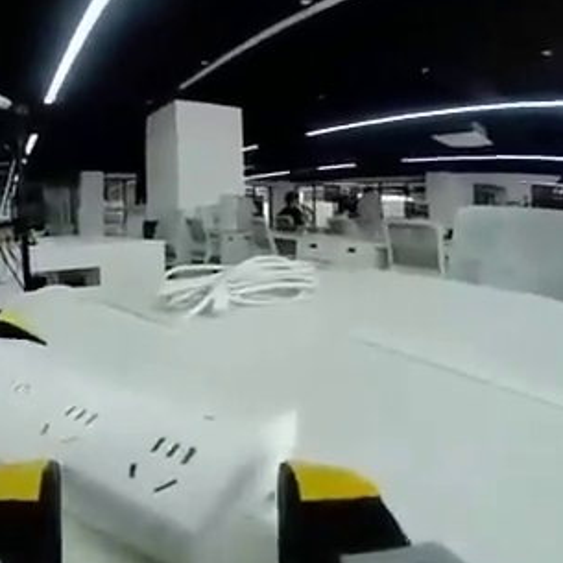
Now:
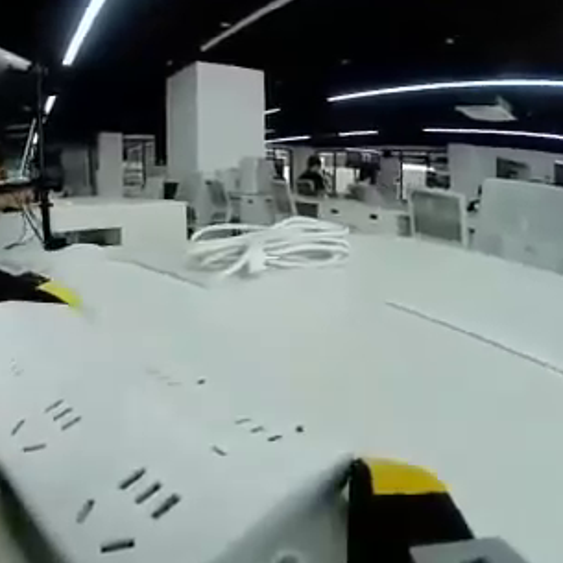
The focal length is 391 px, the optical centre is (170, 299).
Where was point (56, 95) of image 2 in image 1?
[37, 133]
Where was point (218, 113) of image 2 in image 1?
[197, 151]
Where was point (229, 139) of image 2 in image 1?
[209, 176]
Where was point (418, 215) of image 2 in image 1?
[395, 246]
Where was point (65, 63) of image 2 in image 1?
[47, 102]
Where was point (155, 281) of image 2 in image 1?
[122, 322]
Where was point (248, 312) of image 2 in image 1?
[207, 351]
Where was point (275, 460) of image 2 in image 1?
[198, 490]
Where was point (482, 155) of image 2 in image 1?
[460, 182]
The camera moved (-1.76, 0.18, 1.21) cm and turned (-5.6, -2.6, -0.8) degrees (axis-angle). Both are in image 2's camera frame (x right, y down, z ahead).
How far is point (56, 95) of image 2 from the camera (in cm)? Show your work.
Match in image 1: (37, 133)
Lens distortion: too large to triangulate
Depth by eye ≈ 497.2 cm
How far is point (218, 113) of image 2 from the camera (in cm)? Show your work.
Match in image 1: (197, 151)
Lens distortion: too large to triangulate
Depth by eye ≈ 398.2 cm
